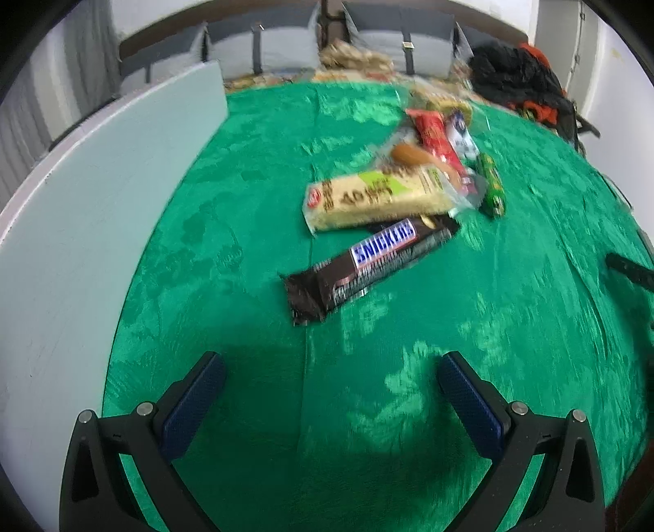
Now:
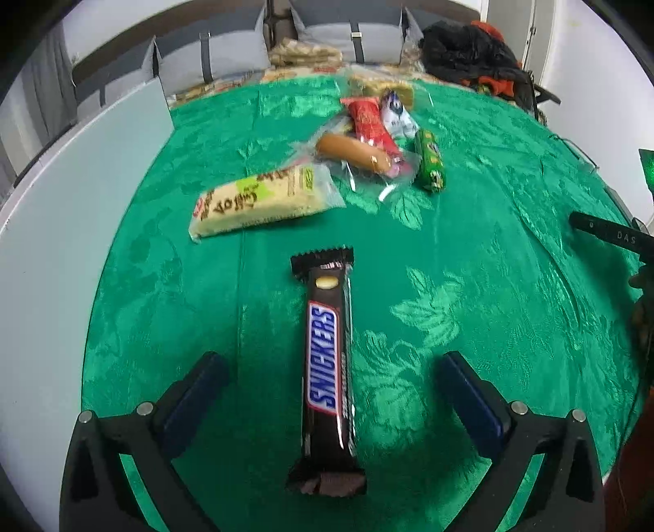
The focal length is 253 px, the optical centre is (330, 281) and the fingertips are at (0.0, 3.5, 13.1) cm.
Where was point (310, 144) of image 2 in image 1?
[384, 151]
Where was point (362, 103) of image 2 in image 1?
[429, 118]
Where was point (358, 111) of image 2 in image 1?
[425, 125]
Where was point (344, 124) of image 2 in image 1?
[413, 136]
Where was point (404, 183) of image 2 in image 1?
[470, 205]
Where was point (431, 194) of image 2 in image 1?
[492, 220]
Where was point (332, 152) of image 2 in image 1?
[408, 163]
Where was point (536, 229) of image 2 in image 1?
[578, 265]
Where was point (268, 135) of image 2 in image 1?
[331, 135]
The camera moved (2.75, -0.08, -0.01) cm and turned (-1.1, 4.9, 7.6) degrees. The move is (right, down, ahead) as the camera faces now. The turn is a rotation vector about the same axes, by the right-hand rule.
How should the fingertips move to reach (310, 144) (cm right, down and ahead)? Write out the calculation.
Same point in image 1: (384, 151)
Lens distortion: too large to triangulate
Estimated depth ≈ 19.7 cm
Right of the camera ≈ -1.7 cm
Down from the camera ≈ -11.9 cm
From the fingertips = (right, down, depth) - fingertips = (-1.7, -11.9, 19.7) - (0.0, 3.5, 13.1) = (-1.7, -15.4, 6.6) cm
Between the fingers? no
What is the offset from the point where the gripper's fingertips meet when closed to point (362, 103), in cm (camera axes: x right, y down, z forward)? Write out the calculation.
Same point in image 1: (429, 118)
Lens distortion: too large to triangulate
Estimated depth ≈ 20.5 cm
Right of the camera ≈ 3.2 cm
Down from the camera ≈ -17.6 cm
From the fingertips = (right, down, depth) - fingertips = (3.2, -17.6, 20.5) - (0.0, 3.5, 13.1) = (3.2, -21.1, 7.4) cm
Between the fingers? no
